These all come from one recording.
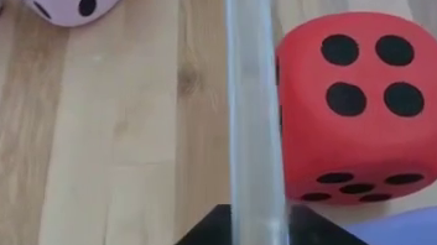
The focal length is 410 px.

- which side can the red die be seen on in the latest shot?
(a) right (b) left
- a
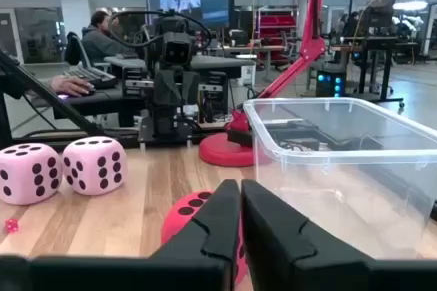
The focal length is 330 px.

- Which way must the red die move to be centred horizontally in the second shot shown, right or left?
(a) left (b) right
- b
